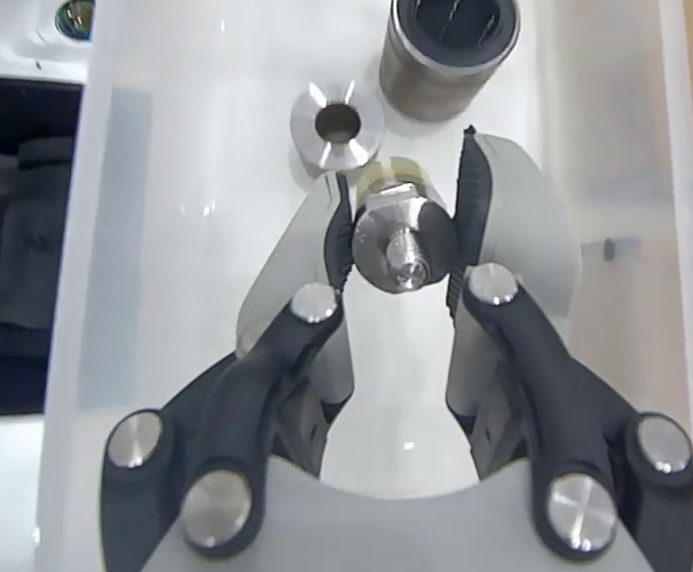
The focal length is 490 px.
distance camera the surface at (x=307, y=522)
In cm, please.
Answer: 6.6 cm
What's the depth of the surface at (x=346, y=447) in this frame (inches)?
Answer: 9.8 in
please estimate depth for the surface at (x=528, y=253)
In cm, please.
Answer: 9.7 cm
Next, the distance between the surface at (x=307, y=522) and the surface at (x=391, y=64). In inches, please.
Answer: 7.1 in
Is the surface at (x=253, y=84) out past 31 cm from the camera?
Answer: No
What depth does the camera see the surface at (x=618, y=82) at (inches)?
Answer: 6.7 in
